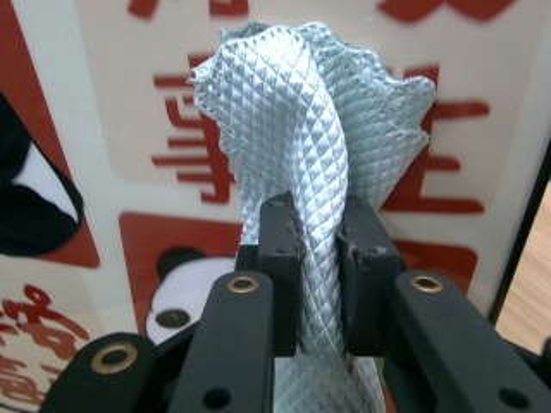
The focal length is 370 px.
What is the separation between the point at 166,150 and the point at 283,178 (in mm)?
43

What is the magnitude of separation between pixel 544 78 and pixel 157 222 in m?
0.121

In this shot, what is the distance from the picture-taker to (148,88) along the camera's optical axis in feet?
0.353

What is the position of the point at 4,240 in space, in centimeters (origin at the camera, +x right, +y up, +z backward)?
(-11.8, -1.5, -16.3)

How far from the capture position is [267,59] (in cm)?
7.9

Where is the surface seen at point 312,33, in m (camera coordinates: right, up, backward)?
(0.008, 0.036, -0.077)

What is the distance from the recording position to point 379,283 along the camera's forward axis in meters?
0.076

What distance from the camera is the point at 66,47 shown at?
0.353ft

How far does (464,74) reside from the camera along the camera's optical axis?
88mm

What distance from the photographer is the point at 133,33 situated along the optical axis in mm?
100

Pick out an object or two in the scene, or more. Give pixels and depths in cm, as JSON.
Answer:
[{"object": "board", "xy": [92, 129], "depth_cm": 12.0}, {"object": "cloth", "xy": [331, 129], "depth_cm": 8.4}]

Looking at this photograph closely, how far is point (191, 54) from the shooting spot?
0.094m

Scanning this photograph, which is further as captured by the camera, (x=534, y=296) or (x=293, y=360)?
(x=534, y=296)

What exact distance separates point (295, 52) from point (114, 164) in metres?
0.076

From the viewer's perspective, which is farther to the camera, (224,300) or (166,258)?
(166,258)

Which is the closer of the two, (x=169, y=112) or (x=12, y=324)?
(x=169, y=112)

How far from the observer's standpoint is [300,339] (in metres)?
0.086

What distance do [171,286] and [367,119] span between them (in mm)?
106
